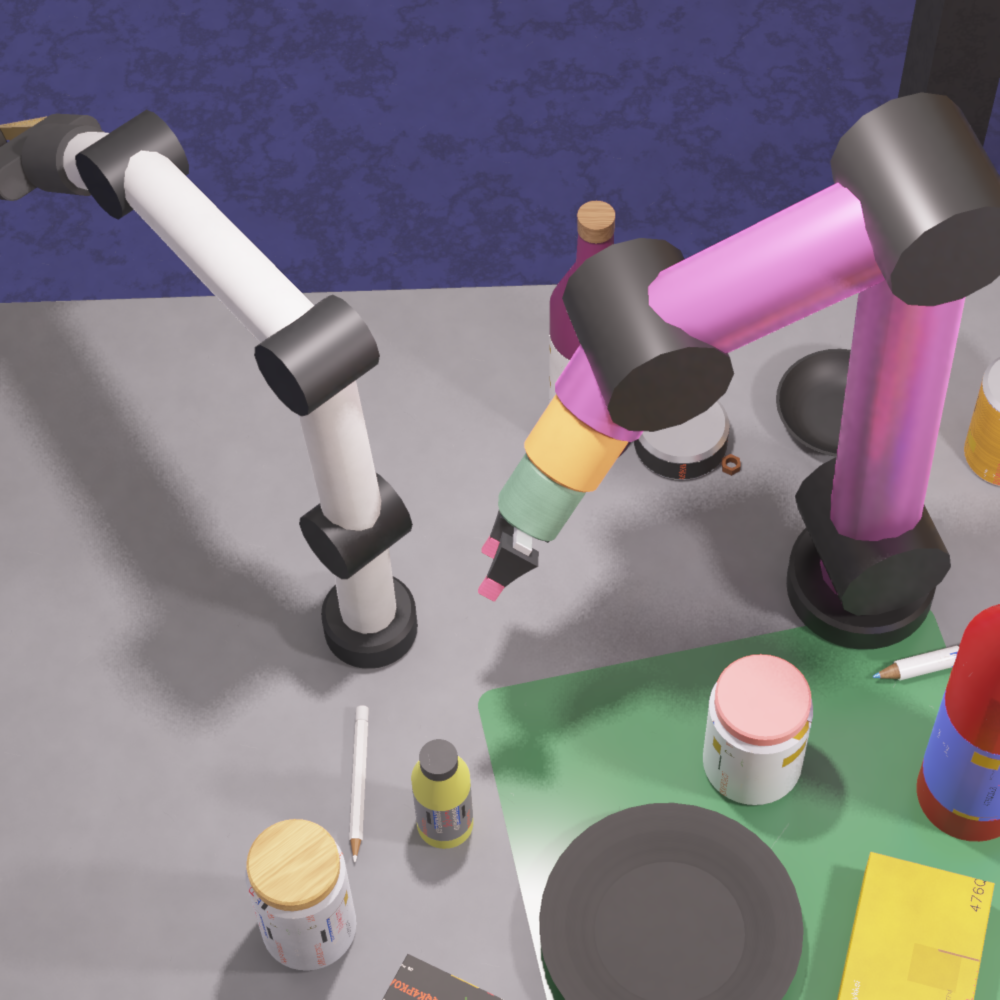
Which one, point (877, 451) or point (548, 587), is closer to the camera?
point (877, 451)

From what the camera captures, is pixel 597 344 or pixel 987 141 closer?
pixel 597 344

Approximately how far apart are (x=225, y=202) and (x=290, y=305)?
1637 millimetres

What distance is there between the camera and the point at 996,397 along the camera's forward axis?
184.8 cm

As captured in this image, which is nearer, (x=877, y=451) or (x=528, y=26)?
(x=877, y=451)

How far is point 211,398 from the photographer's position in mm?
2003

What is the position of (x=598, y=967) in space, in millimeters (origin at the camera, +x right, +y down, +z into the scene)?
(77, 366, 1686)

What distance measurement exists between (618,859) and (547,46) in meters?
1.859

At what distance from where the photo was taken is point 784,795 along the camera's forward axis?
5.781 ft

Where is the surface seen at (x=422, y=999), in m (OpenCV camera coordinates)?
(-0.052, 0.336, 1.449)

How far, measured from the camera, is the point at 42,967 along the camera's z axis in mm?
1703

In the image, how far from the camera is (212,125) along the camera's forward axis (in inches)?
127.38

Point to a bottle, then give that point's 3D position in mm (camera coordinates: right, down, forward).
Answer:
(442,795), at (-45, 230, 1675)

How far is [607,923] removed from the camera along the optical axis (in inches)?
67.23

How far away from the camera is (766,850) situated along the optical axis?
5.646 feet

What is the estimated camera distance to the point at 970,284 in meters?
1.444

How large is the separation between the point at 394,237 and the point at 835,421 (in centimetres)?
126.7

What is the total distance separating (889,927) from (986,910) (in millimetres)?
77
